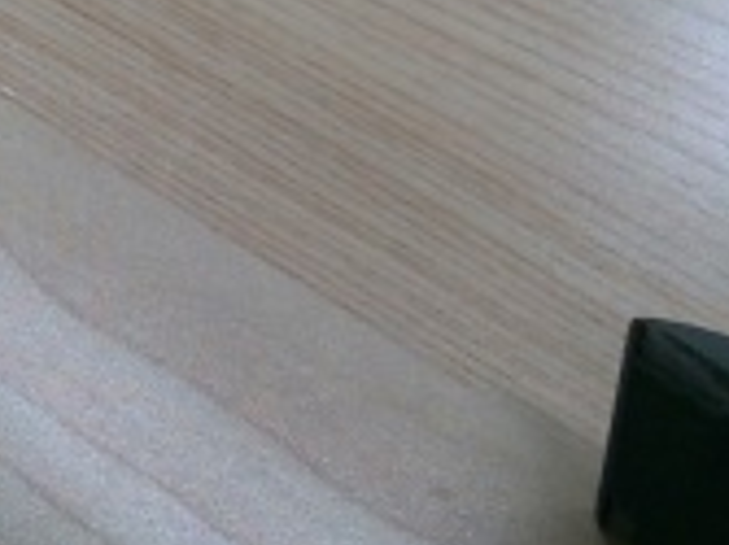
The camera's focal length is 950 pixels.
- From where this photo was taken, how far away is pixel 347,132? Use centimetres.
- The camera is 13.2 cm from pixel 347,132.
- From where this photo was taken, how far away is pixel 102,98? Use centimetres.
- The camera is 12.8 cm from pixel 102,98.
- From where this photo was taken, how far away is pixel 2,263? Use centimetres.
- The camera is 11.2 cm from pixel 2,263.
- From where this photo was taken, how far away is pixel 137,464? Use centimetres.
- The camera is 10.3 cm from pixel 137,464.
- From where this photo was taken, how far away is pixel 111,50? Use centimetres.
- The camera is 13.3 cm from pixel 111,50.
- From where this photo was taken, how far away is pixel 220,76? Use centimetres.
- The camera is 13.3 cm from pixel 220,76.
